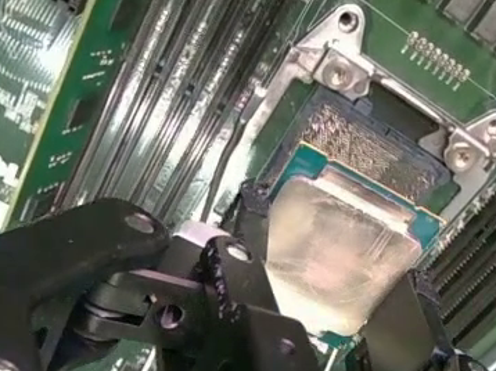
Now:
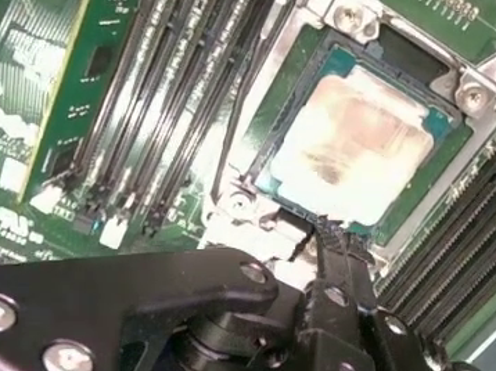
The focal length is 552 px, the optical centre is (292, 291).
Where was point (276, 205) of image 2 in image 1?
hidden
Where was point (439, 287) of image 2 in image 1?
hidden
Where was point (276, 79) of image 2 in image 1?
[264, 130]
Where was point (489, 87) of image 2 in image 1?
[478, 147]
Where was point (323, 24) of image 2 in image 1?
[312, 79]
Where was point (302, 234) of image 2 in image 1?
hidden
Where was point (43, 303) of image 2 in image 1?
on the gripper
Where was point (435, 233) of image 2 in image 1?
hidden
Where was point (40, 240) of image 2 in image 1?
hidden
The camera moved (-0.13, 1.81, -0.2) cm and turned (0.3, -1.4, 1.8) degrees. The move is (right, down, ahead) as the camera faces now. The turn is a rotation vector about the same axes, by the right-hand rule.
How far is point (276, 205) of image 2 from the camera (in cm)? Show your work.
Match in image 1: hidden, so can't triangulate
Depth ≈ 19.4 cm
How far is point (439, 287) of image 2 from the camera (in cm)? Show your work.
Match in image 1: hidden, so can't triangulate
Depth ≈ 21.6 cm
